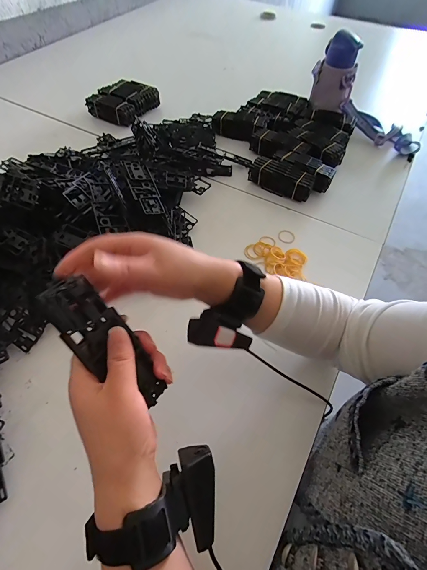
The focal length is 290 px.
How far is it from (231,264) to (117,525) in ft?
0.727

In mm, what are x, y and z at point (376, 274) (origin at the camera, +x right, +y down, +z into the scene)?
(808, -53, 1460)

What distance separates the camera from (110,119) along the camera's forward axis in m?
0.745

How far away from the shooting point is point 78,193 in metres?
0.487

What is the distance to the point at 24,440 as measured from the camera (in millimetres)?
346

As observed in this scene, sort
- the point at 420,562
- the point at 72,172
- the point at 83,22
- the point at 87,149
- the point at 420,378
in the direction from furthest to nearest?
the point at 83,22 > the point at 87,149 > the point at 72,172 > the point at 420,378 > the point at 420,562

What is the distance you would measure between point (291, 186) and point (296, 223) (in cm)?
7.2

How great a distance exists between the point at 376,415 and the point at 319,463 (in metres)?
0.097

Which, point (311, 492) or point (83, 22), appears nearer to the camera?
point (311, 492)

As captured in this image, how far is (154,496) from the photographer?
215mm

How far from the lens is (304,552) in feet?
0.860

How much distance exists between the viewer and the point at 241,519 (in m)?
0.340

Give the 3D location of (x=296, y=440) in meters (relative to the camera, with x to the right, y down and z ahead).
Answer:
(0.106, 0.199, 0.378)

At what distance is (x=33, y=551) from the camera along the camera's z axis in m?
0.295

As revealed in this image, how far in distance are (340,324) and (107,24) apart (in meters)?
1.614

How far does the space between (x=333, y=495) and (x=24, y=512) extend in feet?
1.034

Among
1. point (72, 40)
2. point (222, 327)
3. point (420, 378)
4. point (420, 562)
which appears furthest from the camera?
point (72, 40)

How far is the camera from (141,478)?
21.2 centimetres

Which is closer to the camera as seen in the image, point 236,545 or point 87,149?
point 236,545

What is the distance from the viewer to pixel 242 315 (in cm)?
30.8

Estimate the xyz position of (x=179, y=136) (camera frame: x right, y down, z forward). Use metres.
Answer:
(-0.077, -0.335, 0.663)

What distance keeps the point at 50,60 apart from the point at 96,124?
3.407 ft

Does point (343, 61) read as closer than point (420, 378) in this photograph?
No
